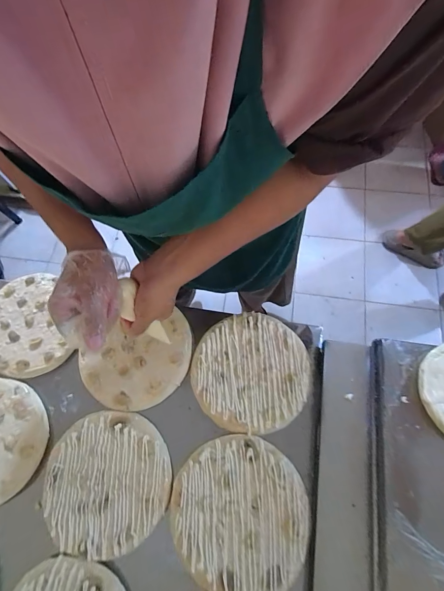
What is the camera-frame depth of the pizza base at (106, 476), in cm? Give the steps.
Edge pixels: (105, 410), (105, 561)
True size across the line of sight ≈ 24.1 cm
Size in pixels = 561 - 410 = 151 px
Focal length ≈ 300 px
Depth = focal length * true size / size in pixels = 300 * 24.1 / 151 = 47.9 cm
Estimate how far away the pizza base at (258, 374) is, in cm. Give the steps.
Edge pixels: (251, 312), (251, 434)
True size across the line of sight ≈ 21.0 cm
Size in pixels = 434 - 312 = 122 px
Depth = focal length * true size / size in pixels = 300 * 21.0 / 122 = 51.6 cm
